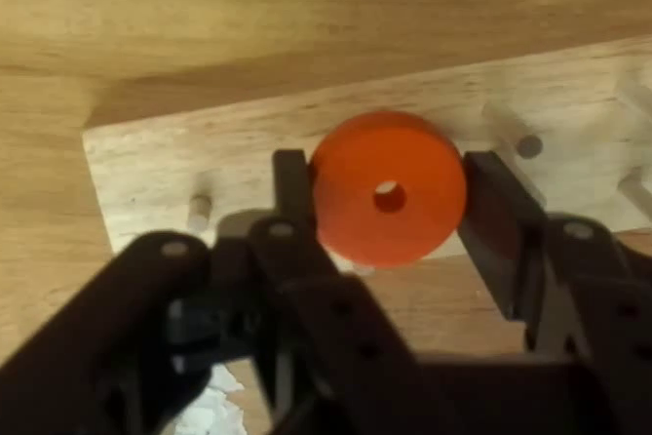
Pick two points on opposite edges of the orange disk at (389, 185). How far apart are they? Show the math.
Actual size ~ 3.5 cm
Opposite edges: (385, 110), (395, 267)
Apparent size = sqrt((395 - 385)**2 + (267 - 110)**2) = 157 px
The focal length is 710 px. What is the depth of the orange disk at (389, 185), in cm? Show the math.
Distance from the camera = focal length * actual size / apparent size = 710 * 3.5 / 157 = 15.8 cm
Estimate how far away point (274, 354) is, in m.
0.11
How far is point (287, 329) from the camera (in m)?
0.10
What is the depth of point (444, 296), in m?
0.21
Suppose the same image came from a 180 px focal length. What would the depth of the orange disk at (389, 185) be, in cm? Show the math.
Distance from the camera = focal length * actual size / apparent size = 180 * 3.5 / 157 = 4.0 cm
